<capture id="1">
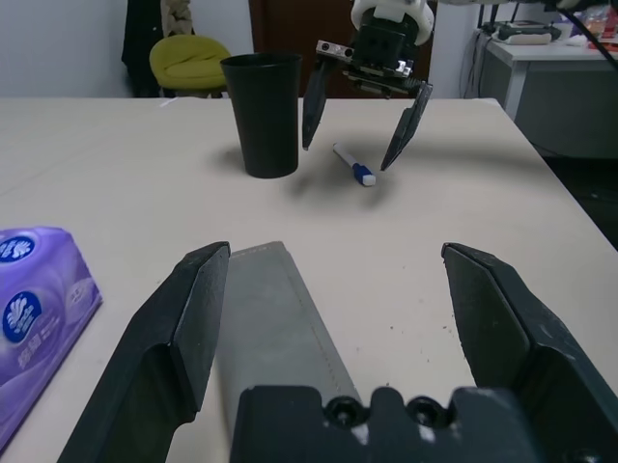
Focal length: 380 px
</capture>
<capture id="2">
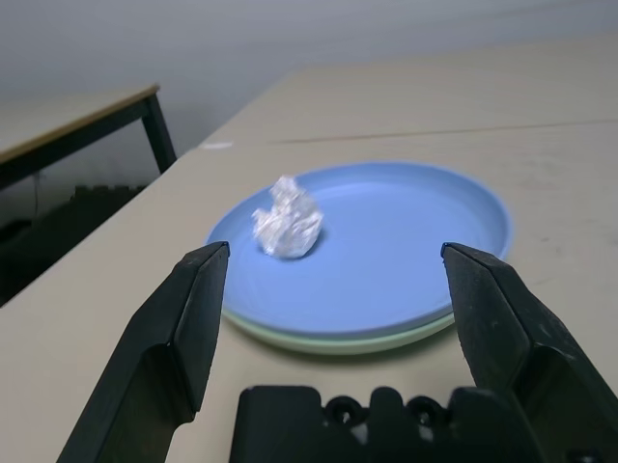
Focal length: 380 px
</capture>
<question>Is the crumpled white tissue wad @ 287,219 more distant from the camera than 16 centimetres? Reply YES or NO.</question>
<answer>YES</answer>
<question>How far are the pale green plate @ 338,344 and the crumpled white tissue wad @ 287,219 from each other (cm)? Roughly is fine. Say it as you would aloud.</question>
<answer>eleven centimetres</answer>
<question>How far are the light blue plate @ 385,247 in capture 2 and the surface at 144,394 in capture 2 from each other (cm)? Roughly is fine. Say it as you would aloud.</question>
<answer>twenty-one centimetres</answer>
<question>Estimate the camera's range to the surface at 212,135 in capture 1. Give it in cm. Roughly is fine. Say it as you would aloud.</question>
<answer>fifty-five centimetres</answer>
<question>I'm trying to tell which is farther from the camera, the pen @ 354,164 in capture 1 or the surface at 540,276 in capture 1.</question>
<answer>the pen @ 354,164 in capture 1</answer>
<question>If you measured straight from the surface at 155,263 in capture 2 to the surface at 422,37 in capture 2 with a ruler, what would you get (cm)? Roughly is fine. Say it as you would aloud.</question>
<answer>one hundred twenty-one centimetres</answer>
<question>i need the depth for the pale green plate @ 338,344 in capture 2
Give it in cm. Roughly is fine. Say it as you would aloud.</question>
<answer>eighteen centimetres</answer>
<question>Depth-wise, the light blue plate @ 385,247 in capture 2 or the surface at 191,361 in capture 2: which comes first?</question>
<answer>the surface at 191,361 in capture 2</answer>
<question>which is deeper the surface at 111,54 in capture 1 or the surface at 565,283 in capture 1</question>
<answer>the surface at 111,54 in capture 1</answer>
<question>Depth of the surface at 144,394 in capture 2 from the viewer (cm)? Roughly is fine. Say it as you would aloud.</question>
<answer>seven centimetres</answer>
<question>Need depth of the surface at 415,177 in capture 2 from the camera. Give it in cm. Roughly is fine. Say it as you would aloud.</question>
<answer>thirty centimetres</answer>
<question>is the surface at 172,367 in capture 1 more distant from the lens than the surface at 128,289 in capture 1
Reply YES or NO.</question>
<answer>NO</answer>
